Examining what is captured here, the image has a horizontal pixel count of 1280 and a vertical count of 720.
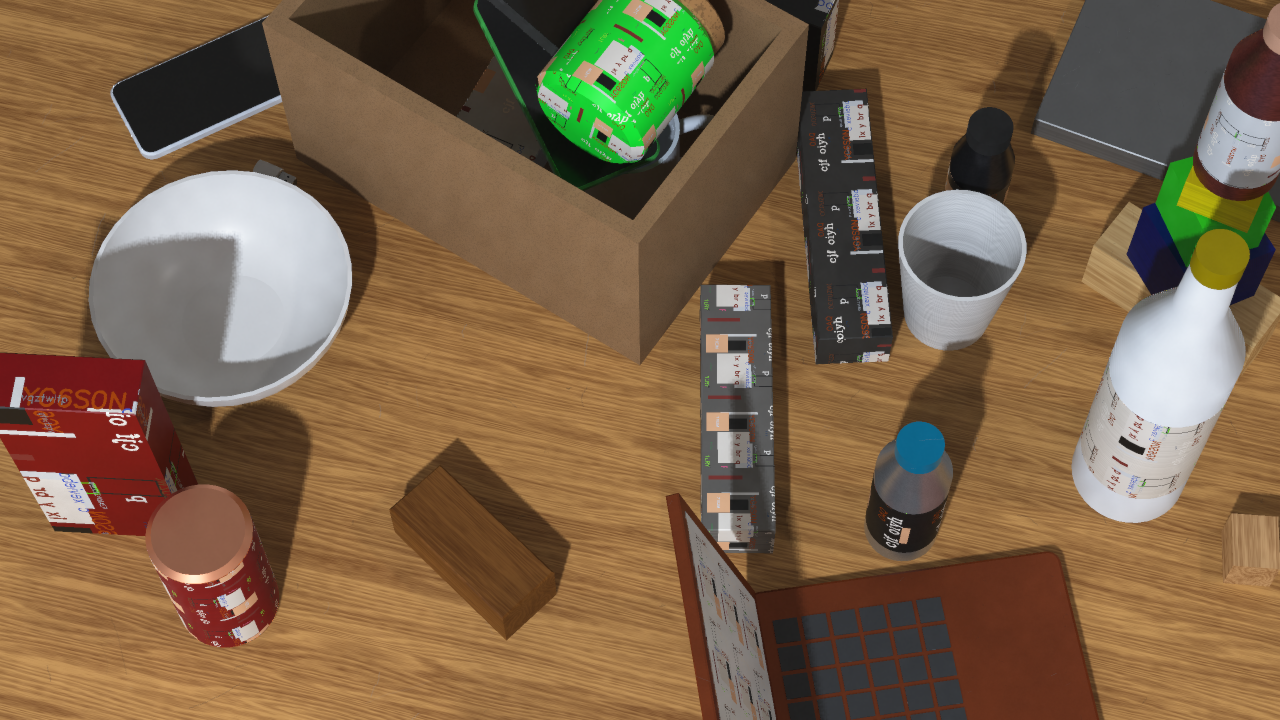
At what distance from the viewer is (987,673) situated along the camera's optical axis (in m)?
1.53

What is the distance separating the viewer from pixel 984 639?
5.041 feet

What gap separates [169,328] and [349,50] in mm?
232

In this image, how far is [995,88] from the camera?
174.2 cm

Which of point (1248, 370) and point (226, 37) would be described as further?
point (226, 37)

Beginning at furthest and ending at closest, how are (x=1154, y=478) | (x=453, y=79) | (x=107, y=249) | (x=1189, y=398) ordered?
(x=453, y=79)
(x=107, y=249)
(x=1154, y=478)
(x=1189, y=398)

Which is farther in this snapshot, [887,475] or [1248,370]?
[1248,370]

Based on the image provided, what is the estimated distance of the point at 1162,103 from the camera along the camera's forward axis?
1710 mm

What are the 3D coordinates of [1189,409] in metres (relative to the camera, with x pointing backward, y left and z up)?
(-1.429, -0.331, -0.030)

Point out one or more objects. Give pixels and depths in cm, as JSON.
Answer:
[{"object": "box", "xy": [90, 440], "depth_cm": 145.0}]

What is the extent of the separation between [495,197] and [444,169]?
0.04 metres

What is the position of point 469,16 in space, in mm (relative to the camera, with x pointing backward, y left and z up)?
(-1770, 127, 256)

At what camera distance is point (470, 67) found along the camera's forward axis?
1.75 m

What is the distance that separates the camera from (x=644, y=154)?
5.065 ft

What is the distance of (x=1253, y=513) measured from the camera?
1.59 m

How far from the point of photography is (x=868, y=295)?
5.319ft

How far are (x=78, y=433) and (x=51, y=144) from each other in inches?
14.11

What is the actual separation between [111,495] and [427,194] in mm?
297
